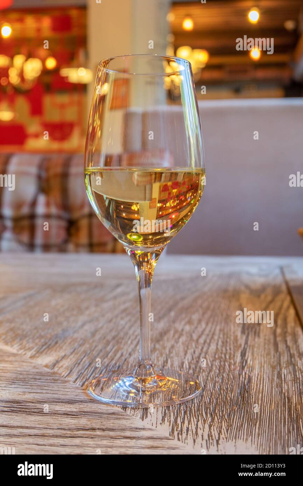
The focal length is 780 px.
[INFO] the wine glass @ <145, 193> depth (from camera) (inches): 18.9
[INFO] the glass base @ <144, 388> depth estimate (inches): 18.7
[INFO] the white wine @ <144, 202> distance from lens (inches): 18.9
[INFO] depth reading for the glass rim @ <141, 56> (inches): 19.0
[INFO] the glass stem @ <145, 307> depth value (inches): 19.2
[INFO] the spot at <110, 415> camera depth (inches): 17.0
[INFO] viewer distance to the spot at <210, 404> (inches): 17.6
